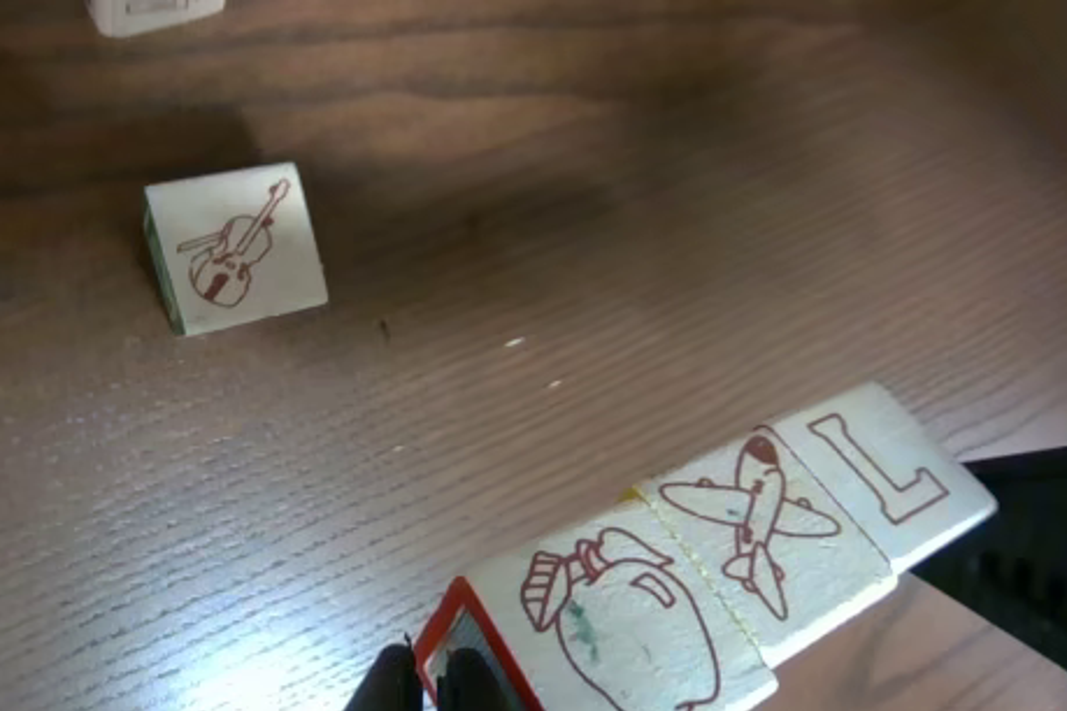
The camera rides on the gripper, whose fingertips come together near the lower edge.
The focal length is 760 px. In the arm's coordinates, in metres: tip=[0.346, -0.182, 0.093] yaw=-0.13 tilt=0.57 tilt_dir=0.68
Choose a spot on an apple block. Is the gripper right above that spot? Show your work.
Apple block: at (638, 640)
Going straight down, the gripper lands at: (262, 532)
Gap right in the image ~ 0.021 m
Gap up in the image ~ 0.008 m (measured in the arm's xy plane; from this camera angle, the point appears below the landing spot)
Image right, in the arm's axes = (cos(yaw), sin(yaw)) = (cos(-0.13), sin(-0.13)) = (0.992, -0.130)
Image up, in the arm's axes = (-sin(yaw), cos(yaw)) = (0.130, 0.992)
Move = gap right * image right + gap up * image up = 0.021 * (0.992, -0.130) + 0.008 * (0.130, 0.992) = (0.022, 0.005) m
Goal = tip + move = (0.346, -0.182) + (0.022, 0.005) = (0.368, -0.177) m
Distance to move = sqrt(0.022**2 + 0.005**2) = 0.023 m
Lined up (within 0.02 m)? 0.023 >= 0.02, so no
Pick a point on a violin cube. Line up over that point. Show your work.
Violin cube: at (235, 247)
Going straight down, the gripper lands at: (262, 532)
Gap right in the image ~ -0.012 m
Gap up in the image ~ 0.065 m
Image right, in the arm's axes = (cos(yaw), sin(yaw)) = (cos(-0.13), sin(-0.13)) = (0.992, -0.130)
Image up, in the arm's axes = (-sin(yaw), cos(yaw)) = (0.130, 0.992)
Move = gap right * image right + gap up * image up = -0.012 * (0.992, -0.130) + 0.065 * (0.130, 0.992) = (-0.003, 0.066) m
Goal = tip + move = (0.346, -0.182) + (-0.003, 0.066) = (0.343, -0.116) m
Distance to move = sqrt((-0.003)**2 + 0.066**2) = 0.066 m
Lined up before moving (within 0.02 m)? 0.066 >= 0.02, so no
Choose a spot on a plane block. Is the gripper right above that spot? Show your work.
Plane block: at (754, 523)
Going straight down, the gripper lands at: (262, 532)
Gap right in the image ~ 0.047 m
Gap up in the image ~ 0.019 m
Image right, in the arm's axes = (cos(yaw), sin(yaw)) = (cos(-0.13), sin(-0.13)) = (0.992, -0.130)
Image up, in the arm's axes = (-sin(yaw), cos(yaw)) = (0.130, 0.992)
Move = gap right * image right + gap up * image up = 0.047 * (0.992, -0.130) + 0.019 * (0.130, 0.992) = (0.049, 0.013) m
Goal = tip + move = (0.346, -0.182) + (0.049, 0.013) = (0.395, -0.169) m
Distance to move = sqrt(0.049**2 + 0.013**2) = 0.051 m
Lined up (within 0.02 m)? 0.051 >= 0.02, so no
